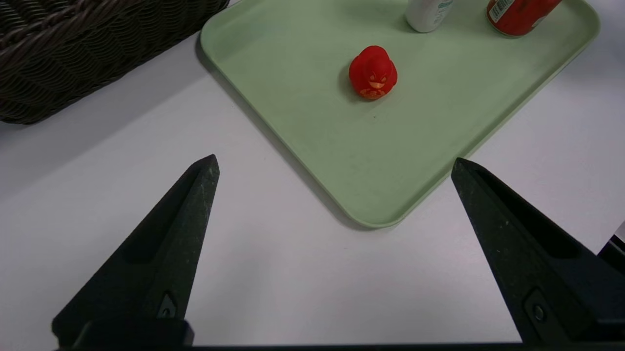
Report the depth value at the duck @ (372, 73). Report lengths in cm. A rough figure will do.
28
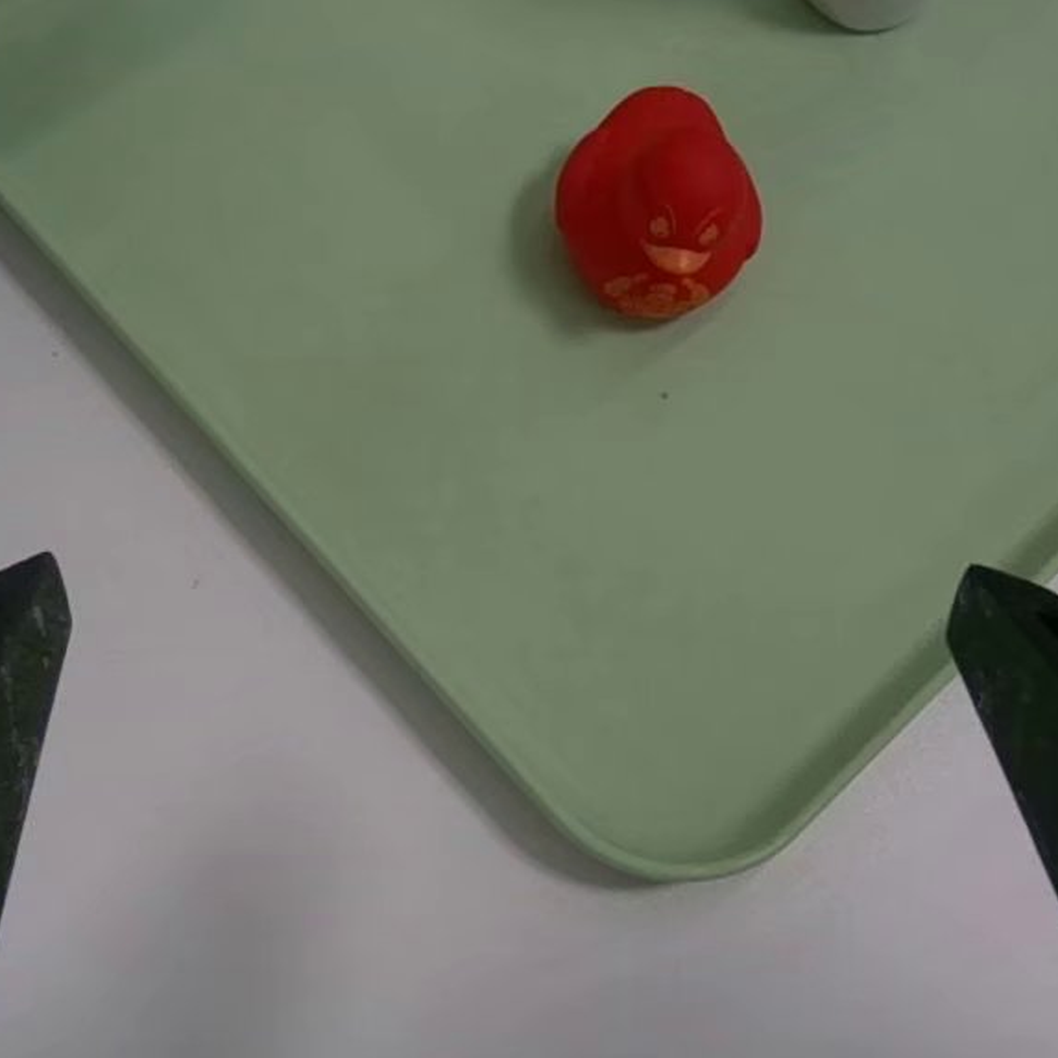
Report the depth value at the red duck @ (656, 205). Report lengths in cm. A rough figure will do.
25
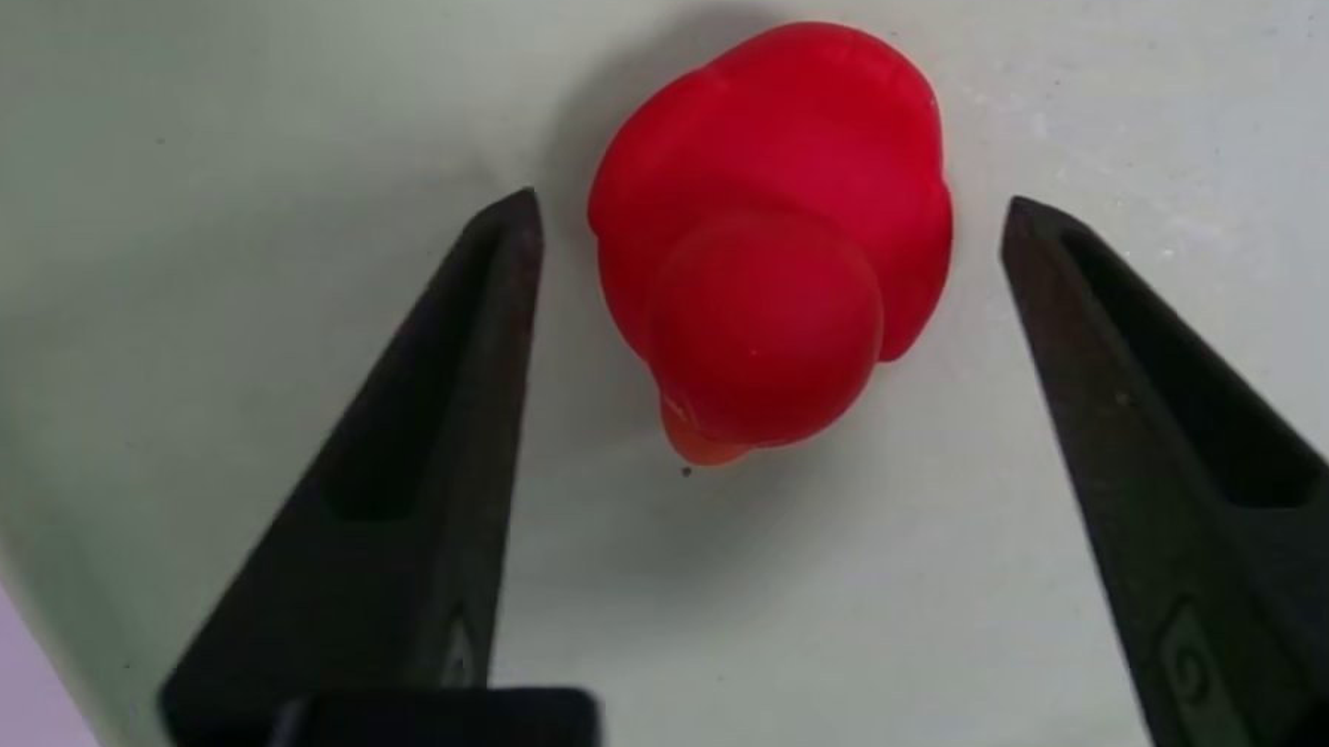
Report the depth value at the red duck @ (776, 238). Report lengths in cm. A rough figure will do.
10
